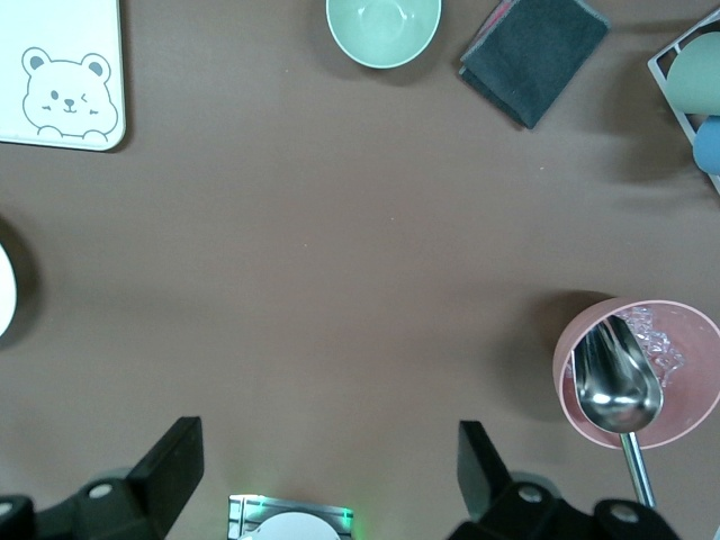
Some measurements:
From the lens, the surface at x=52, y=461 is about 66 centimeters away.
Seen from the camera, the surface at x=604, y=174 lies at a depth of 54 centimeters.
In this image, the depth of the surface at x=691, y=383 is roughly 55 centimeters.
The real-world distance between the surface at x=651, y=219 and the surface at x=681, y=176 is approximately 6 centimeters.
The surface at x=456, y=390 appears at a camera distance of 61 centimeters.
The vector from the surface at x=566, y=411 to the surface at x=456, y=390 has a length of 15 centimeters.
